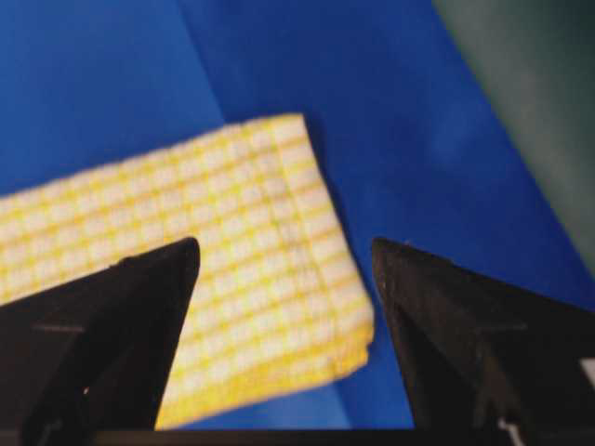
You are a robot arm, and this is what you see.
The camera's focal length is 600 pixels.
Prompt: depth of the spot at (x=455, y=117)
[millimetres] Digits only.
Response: 342

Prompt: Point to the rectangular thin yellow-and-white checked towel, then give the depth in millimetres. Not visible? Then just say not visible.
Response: (x=252, y=280), 303 mm

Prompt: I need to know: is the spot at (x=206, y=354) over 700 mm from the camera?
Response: No

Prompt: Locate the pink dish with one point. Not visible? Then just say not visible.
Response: not visible

